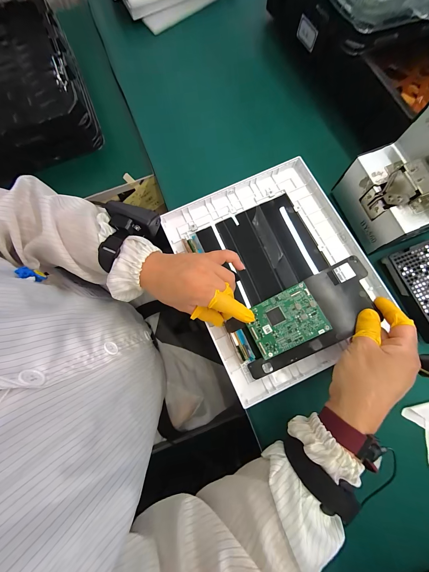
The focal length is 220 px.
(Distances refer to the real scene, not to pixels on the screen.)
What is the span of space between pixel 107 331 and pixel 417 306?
1.433 feet

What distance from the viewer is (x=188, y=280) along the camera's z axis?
0.825 ft

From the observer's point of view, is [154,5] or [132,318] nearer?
[132,318]

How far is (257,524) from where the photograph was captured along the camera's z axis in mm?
196

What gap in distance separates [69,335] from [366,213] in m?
0.414

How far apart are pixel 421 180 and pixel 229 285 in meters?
0.259

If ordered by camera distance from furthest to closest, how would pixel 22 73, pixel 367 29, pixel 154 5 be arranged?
pixel 154 5
pixel 22 73
pixel 367 29

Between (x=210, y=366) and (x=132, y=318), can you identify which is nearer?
(x=132, y=318)

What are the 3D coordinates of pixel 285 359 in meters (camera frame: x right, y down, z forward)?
(0.093, 0.096, 0.287)

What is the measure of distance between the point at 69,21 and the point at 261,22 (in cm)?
48.2

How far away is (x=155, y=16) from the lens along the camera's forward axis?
1.592 ft

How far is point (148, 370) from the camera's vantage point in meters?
0.336

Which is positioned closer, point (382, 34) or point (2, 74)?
point (382, 34)

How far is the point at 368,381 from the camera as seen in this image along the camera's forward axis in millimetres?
215

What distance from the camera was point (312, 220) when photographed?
35.1 cm

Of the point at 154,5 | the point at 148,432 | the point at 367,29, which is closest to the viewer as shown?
the point at 148,432

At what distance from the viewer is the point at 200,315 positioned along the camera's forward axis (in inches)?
11.33

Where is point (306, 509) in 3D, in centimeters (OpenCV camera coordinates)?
(8.2, 19.8, 19.5)

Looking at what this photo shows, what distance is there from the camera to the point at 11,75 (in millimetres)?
421

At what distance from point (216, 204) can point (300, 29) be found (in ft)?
1.226

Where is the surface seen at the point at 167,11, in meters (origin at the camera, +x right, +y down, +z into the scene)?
(-0.104, -0.606, 0.485)

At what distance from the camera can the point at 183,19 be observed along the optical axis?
512mm
